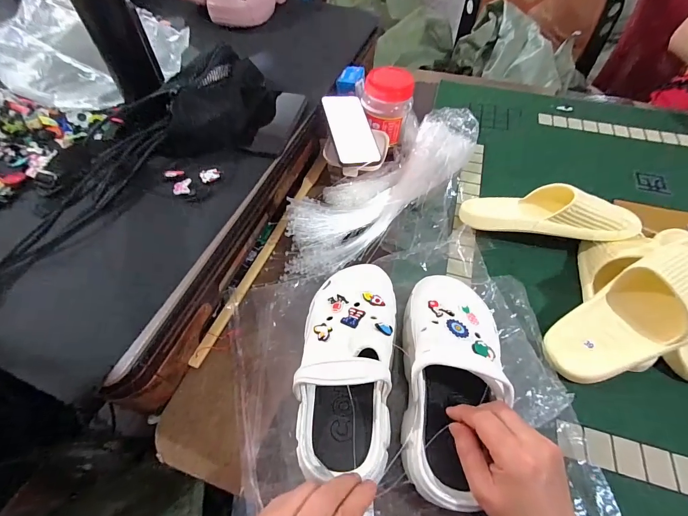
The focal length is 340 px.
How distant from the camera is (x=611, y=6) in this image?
1.010 m

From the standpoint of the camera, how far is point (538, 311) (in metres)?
0.489

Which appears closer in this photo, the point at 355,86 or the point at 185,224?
the point at 185,224

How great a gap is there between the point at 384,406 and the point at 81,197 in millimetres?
464

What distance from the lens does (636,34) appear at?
97.5cm

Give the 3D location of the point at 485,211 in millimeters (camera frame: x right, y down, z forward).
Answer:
(234, -77, 566)

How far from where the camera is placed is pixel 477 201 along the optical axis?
0.577 m

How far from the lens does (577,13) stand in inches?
44.30

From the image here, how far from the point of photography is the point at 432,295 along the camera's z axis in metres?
0.422

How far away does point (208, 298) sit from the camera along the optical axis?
0.451 metres

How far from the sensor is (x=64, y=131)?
513 mm

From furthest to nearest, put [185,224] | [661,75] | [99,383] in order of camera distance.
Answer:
[661,75] > [185,224] > [99,383]

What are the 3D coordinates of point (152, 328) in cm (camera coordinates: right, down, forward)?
(-20.9, 7.7, 37.4)

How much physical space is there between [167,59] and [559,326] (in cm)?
81.3

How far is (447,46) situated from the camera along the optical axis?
3.483ft

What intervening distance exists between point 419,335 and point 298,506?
0.193 meters

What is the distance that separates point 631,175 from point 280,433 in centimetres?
76.8

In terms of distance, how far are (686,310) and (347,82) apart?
2.034 ft

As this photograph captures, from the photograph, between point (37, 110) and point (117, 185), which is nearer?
point (117, 185)

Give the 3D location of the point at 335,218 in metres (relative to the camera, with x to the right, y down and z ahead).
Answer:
(-0.014, -0.063, 0.546)

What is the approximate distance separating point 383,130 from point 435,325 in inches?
15.95

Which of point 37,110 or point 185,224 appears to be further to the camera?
point 37,110

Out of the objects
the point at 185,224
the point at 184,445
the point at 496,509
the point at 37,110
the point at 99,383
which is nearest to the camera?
the point at 496,509
